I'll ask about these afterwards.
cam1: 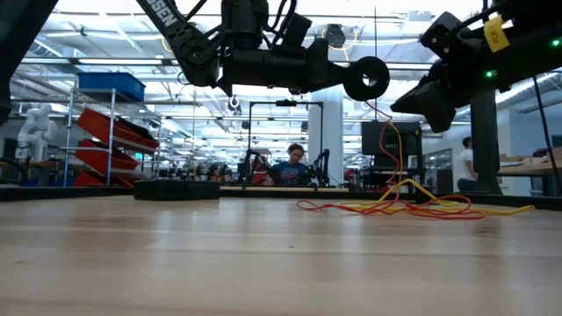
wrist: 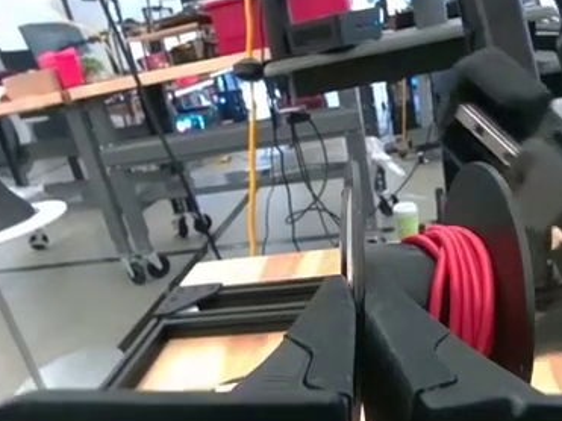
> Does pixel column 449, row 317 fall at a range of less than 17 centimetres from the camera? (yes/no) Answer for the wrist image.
Yes
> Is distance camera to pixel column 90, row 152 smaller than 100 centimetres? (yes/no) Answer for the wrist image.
No
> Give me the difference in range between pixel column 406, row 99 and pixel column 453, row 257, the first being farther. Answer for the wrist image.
About 353.1 centimetres
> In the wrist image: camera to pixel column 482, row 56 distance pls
About 21.5 centimetres
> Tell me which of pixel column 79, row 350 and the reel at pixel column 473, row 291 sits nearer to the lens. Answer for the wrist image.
The reel at pixel column 473, row 291
